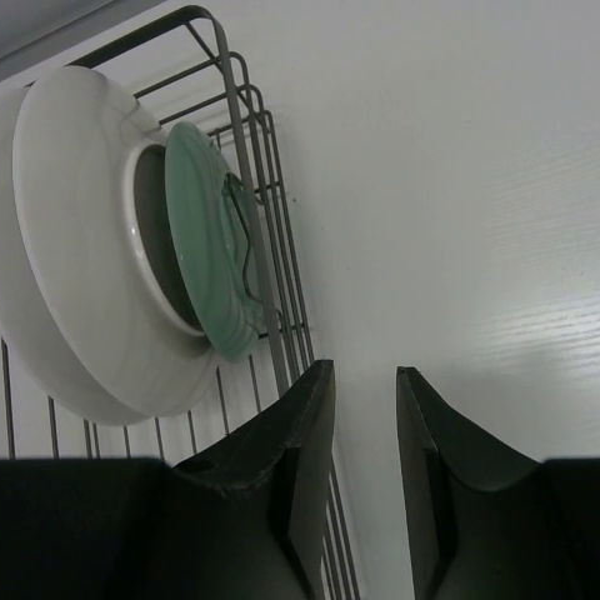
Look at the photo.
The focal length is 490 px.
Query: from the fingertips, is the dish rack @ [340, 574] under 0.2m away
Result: Nope
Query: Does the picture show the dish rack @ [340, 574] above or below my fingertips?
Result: In the picture, the dish rack @ [340, 574] is below the fingertips.
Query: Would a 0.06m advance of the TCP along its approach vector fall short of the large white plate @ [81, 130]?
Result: Yep
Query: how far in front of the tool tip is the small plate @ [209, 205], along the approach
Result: The small plate @ [209, 205] is 0.140m ahead.
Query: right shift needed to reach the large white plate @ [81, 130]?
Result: Nope
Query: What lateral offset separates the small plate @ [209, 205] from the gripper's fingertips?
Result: Maybe 0.085m left.
